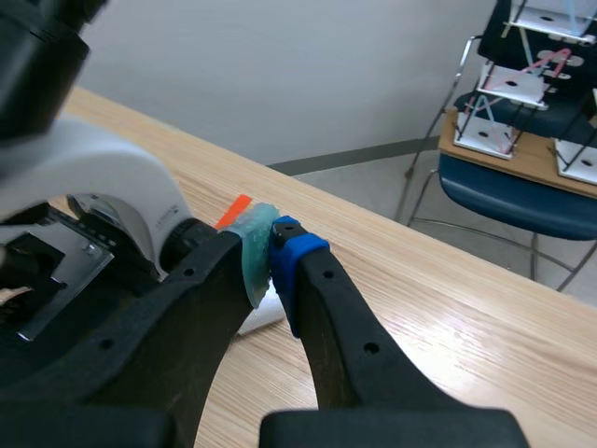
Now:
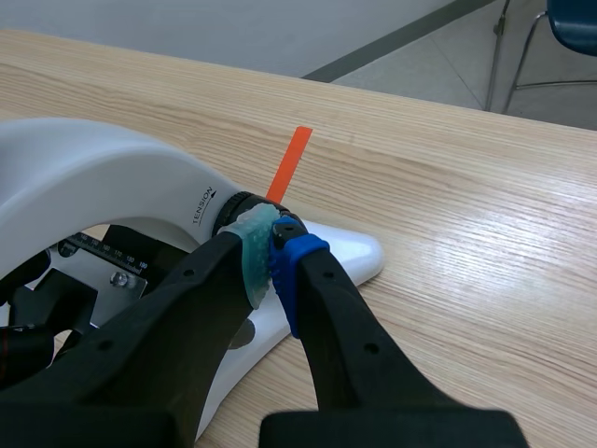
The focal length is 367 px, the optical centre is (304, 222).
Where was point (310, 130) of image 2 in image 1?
[250, 199]
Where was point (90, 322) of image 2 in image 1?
[51, 276]
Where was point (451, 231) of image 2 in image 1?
hidden
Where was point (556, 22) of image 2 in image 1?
[443, 179]
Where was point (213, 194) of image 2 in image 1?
[176, 211]
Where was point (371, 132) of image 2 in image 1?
[298, 211]
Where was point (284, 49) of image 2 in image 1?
[235, 141]
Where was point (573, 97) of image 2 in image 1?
[456, 239]
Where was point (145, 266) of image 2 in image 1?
[114, 244]
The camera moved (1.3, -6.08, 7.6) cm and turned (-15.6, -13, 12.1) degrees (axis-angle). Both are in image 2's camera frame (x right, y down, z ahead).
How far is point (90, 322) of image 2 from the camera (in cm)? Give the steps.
In image 1: (51, 276)
Lens distortion: small
Corrected for the turn = (51, 276) rotated by (15.6, 13, -12.1) degrees = (166, 213)
Disparity in y = 213 - 322 = -109 px
Pixels from centre = 213 - 222 = -9 px
Depth = (focal length * move down - pixels from centre * move ahead) / disparity = (367 * (-6.08) - (-9) * 7.6) / (-109) = (-2231.36 - (-68.4)) / (-109) = -2162.96 / (-109) = 19.8 cm
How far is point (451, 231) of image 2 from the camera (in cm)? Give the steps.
In image 1: hidden, so can't triangulate
Depth ~ 35.5 cm
